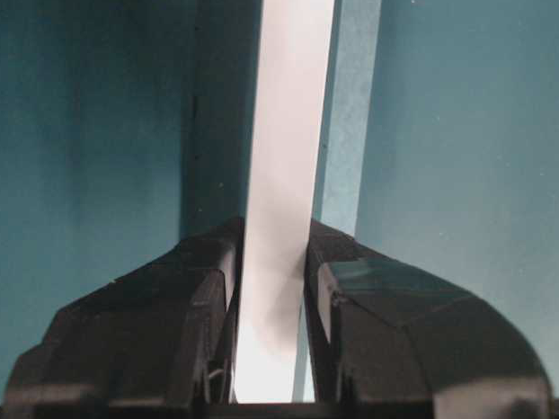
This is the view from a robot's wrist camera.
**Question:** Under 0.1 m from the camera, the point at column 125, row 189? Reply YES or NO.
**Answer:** NO

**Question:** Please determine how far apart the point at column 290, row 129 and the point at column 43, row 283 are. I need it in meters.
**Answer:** 0.103 m

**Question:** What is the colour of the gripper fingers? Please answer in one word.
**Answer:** Black

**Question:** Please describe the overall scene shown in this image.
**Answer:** A long, pale, slender object extends from the top of the image down between two dark gripper fingers. Behind it is a smooth blue-green background, which is darker on the left and lighter on the right.

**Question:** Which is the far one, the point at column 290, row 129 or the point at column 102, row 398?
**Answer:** the point at column 290, row 129

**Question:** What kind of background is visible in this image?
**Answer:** The background is a plain, smooth blue-green surface.

